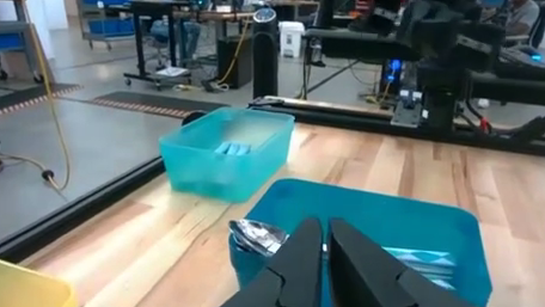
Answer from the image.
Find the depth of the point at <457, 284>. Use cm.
31.0

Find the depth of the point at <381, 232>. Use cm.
36.2

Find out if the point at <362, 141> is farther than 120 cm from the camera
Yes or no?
No

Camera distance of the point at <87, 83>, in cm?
467.7

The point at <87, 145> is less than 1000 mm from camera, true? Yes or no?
No

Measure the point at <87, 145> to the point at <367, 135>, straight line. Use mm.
2731

